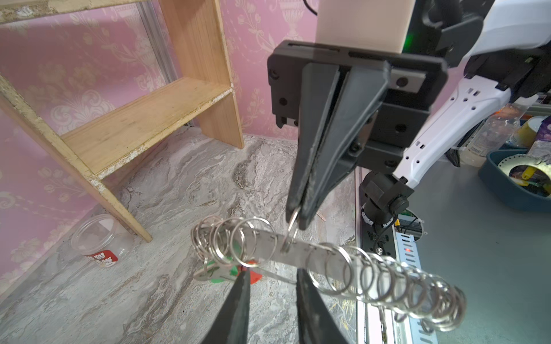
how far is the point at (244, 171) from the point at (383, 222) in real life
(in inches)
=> 16.2 in
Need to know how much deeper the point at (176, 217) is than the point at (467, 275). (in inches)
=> 5.1 in
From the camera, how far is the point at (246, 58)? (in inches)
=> 25.5 in
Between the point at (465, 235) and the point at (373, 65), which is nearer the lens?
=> The point at (373, 65)
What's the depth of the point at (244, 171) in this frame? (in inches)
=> 24.9 in
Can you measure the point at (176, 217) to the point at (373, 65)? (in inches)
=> 21.8 in
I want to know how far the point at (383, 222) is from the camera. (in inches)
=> 17.8 in
